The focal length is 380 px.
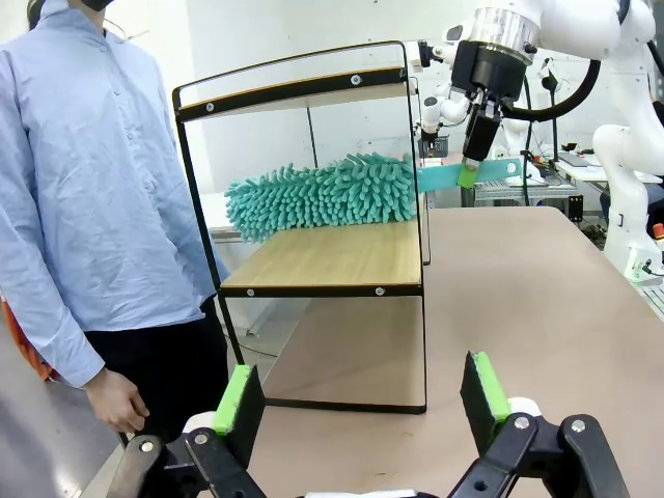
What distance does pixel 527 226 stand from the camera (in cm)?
84.9

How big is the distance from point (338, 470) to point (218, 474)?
288 mm

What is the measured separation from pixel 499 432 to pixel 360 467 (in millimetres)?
286

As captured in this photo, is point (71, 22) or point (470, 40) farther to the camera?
point (71, 22)

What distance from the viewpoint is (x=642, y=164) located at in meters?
0.651

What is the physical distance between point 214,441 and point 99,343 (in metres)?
0.583

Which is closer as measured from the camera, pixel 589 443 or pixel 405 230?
pixel 589 443

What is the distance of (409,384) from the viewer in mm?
427

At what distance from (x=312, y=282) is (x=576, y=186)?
1.984 m

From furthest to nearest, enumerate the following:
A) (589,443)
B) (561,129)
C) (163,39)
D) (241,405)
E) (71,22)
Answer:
(561,129), (163,39), (71,22), (241,405), (589,443)

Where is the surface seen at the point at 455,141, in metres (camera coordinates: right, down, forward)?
(1.084, -0.996, 3.078)

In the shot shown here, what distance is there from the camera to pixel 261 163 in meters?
2.461

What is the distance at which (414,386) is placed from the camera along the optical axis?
16.66 inches

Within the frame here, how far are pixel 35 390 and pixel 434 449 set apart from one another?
2549 mm

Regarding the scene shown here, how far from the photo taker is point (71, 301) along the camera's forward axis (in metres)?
0.502

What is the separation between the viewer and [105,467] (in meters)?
1.221

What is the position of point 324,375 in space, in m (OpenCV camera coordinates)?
(-0.010, 0.154, 0.467)

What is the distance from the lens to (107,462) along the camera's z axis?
1.264m

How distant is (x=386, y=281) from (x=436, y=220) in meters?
0.691

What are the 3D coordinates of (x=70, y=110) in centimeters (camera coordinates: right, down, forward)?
(-39.9, -22.0, 44.2)

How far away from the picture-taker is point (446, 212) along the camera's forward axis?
102.3cm

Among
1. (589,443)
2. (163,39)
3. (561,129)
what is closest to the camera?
(589,443)
